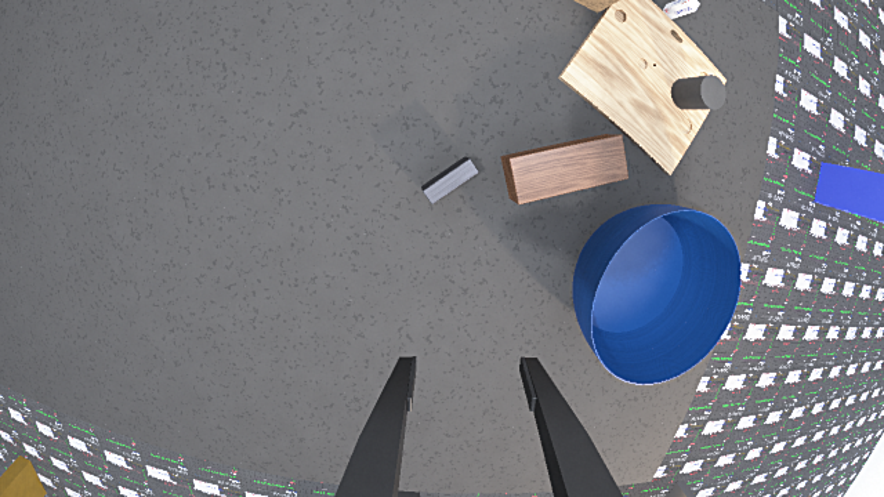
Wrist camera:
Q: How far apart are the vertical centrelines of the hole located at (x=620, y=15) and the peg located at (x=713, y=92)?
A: 14 cm.
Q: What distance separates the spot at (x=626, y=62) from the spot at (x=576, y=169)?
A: 17 cm.
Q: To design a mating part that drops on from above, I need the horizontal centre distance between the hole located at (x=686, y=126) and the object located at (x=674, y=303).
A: 23 cm.
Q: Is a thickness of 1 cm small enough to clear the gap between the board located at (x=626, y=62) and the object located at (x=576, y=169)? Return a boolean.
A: True
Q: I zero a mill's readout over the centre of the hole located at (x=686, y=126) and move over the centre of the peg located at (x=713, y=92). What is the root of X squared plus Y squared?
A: 5 cm.
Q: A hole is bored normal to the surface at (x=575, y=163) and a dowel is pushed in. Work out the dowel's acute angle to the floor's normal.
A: 0°.
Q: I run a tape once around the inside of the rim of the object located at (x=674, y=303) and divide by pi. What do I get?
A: 23 cm.
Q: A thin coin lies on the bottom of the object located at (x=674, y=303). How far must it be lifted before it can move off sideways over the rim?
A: 11 cm.
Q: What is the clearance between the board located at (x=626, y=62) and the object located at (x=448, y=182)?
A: 16 cm.
